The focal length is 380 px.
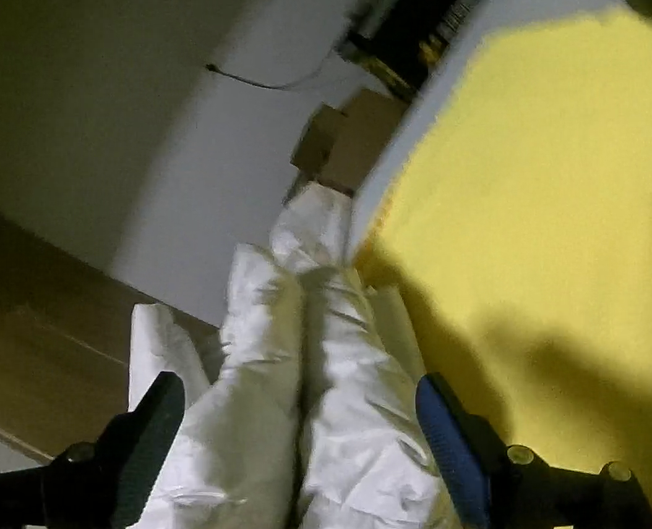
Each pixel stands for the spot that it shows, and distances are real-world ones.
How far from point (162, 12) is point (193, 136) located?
62.9 cm

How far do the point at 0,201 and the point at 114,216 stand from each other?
2.484 feet

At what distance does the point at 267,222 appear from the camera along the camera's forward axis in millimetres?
1853

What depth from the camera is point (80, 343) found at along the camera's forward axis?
1.31m

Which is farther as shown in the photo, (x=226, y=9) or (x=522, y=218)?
(x=226, y=9)

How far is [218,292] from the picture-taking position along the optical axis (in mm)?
2002

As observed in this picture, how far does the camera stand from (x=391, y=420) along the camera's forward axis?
0.18 m

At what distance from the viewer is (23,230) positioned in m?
1.60

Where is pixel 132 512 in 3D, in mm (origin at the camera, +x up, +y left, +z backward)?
(-55, 42, -64)

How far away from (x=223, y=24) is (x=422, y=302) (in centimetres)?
163.9

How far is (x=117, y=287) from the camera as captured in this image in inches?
70.68

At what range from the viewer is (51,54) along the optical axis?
50.32 inches

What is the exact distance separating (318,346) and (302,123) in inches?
61.73

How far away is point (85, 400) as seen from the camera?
110.6 centimetres

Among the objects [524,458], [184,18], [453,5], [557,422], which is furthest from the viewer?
[184,18]

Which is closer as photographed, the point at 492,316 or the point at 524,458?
the point at 524,458

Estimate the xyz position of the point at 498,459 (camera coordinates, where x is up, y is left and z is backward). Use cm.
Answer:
(-4.5, -4.1, -7.5)

